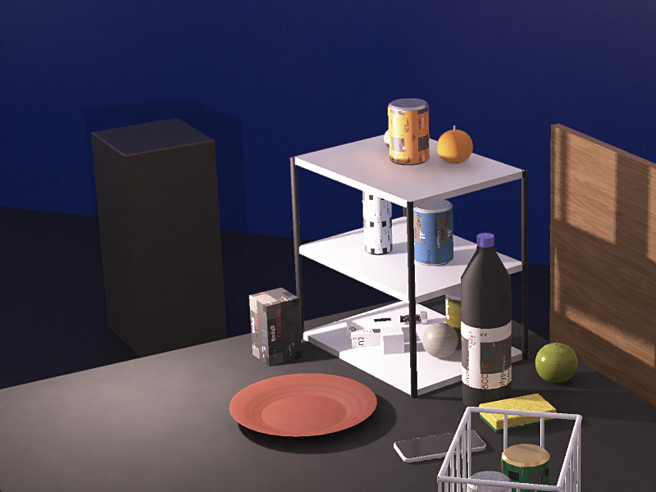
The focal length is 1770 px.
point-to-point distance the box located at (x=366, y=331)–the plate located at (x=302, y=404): 0.27 m
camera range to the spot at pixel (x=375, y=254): 3.35 m
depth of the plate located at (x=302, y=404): 3.18 m
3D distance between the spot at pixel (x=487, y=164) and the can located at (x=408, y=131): 0.16 m
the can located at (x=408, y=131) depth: 3.25 m
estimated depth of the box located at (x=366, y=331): 3.39 m
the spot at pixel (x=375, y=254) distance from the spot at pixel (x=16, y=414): 0.73 m
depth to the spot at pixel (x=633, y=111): 5.44 m
